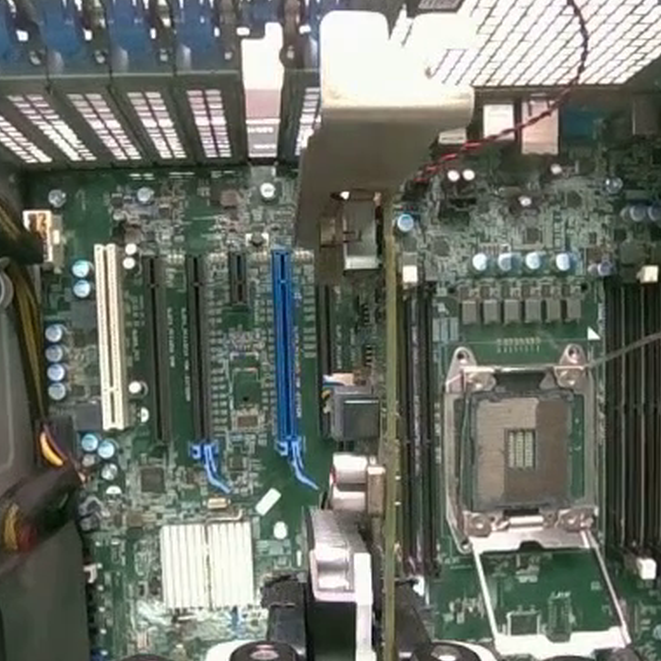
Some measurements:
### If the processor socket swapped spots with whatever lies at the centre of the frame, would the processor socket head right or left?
left

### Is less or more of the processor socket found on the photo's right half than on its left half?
more

